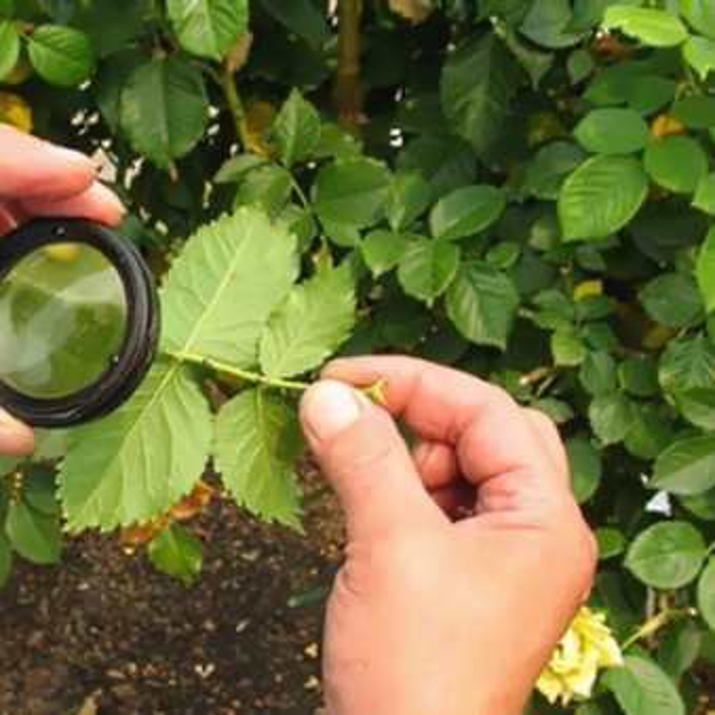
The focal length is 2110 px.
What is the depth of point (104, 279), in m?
0.553
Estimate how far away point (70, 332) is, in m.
0.568
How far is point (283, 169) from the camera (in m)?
0.675
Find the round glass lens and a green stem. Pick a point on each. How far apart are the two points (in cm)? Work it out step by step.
Round glass lens: at (58, 321), depth ~ 57.2 cm
Green stem: at (258, 376), depth ~ 58.5 cm
Gap in the image plane ~ 5.7 cm
Depth gap = 58.5 - 57.2 = 1.3 cm
Straight-line distance = sqrt(gap in the image plane**2 + depth gap**2) = sqrt(5.7**2 + 1.3**2) = 5.8 cm
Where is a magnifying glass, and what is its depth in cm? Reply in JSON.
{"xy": [60, 321], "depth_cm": 57.1}
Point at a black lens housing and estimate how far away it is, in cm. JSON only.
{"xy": [121, 361], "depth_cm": 52.6}
